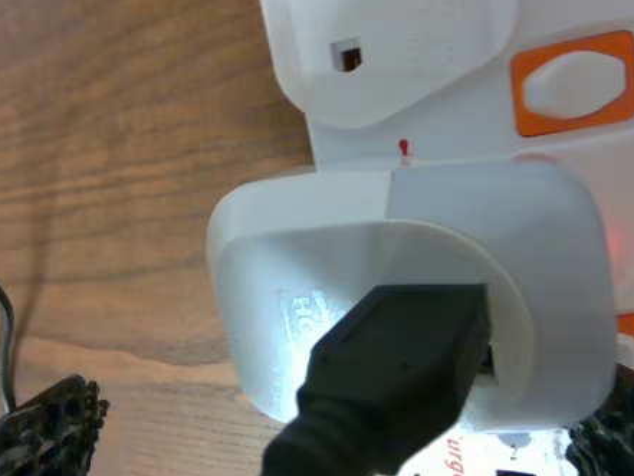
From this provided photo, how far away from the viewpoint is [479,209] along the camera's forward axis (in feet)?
0.213

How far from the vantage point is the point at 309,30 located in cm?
9.2

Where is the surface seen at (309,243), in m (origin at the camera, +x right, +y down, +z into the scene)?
(-0.001, 0.001, 0.073)

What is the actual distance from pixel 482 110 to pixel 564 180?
1.04 inches

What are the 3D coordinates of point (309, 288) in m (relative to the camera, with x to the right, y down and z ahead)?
(-0.001, 0.008, 0.075)

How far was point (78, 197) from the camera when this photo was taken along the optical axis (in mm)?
174

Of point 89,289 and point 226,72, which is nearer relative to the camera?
point 226,72

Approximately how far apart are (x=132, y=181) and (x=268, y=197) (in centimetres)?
10.0

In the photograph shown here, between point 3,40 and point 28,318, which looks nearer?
point 3,40

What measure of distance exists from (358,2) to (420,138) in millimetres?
28

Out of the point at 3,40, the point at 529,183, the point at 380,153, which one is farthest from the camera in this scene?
the point at 3,40

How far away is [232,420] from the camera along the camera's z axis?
0.579 ft

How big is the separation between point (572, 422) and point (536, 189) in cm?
3.6

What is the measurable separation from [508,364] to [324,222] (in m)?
0.033

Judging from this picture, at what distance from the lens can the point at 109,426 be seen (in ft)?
0.684

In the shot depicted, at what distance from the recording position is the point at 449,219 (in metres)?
0.065

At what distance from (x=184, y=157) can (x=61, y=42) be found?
0.060 metres

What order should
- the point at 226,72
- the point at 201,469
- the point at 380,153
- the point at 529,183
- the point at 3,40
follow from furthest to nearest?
the point at 201,469 > the point at 3,40 > the point at 226,72 > the point at 380,153 > the point at 529,183

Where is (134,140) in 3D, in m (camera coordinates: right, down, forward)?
(-0.062, -0.033, 0.155)

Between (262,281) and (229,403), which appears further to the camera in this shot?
(229,403)

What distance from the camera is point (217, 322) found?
165 millimetres

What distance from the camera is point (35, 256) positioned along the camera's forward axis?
0.193m

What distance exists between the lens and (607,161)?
8.5cm
